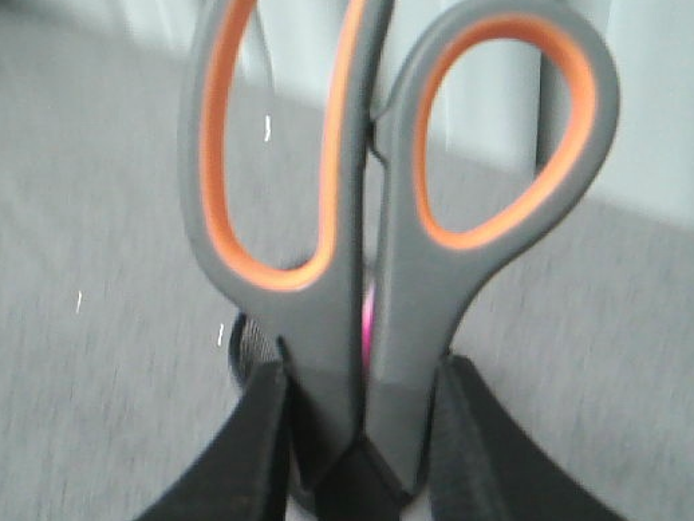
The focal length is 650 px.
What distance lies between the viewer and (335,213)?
10.5cm

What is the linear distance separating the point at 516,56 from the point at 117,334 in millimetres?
323

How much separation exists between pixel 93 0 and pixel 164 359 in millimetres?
509

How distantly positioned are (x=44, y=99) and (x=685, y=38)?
0.576 meters

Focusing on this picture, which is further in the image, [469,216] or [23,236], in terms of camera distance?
[23,236]

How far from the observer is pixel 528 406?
0.352m

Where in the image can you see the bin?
[245,348]

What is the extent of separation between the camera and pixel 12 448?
0.371 meters

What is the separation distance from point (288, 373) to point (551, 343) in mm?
301

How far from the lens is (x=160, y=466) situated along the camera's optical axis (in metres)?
0.352

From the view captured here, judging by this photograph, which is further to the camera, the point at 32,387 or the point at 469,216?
the point at 469,216

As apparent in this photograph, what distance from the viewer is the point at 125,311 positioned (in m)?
0.437

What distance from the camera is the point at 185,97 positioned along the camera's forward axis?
0.106m

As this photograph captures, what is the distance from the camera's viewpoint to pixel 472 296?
10.6cm

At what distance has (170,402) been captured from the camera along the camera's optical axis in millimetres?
381

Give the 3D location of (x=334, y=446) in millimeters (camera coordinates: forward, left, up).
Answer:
(108, 2, -30)

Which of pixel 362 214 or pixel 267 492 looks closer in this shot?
pixel 267 492

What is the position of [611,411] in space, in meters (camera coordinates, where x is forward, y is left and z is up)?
(0.344, -0.138, -0.079)

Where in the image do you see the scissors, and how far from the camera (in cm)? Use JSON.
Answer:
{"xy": [402, 289], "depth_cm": 10.4}
